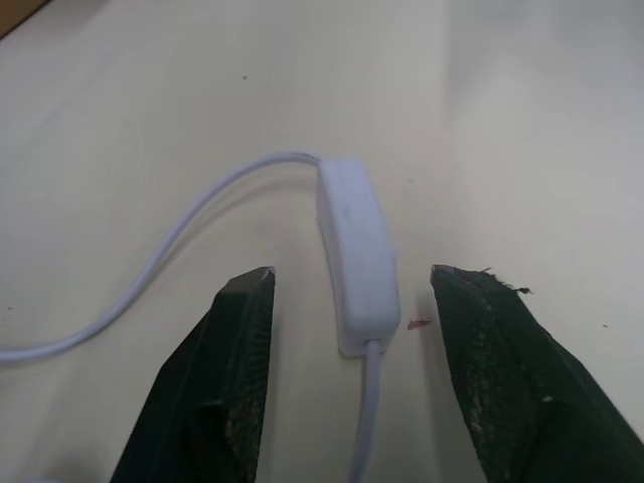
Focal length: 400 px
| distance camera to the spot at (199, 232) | 14.8 cm |
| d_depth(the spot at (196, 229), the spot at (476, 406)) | 7.1 cm |
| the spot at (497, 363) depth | 6.8 cm |
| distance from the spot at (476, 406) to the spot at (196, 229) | 11.2 cm |
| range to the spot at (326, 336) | 11.7 cm |
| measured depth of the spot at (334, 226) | 10.9 cm |
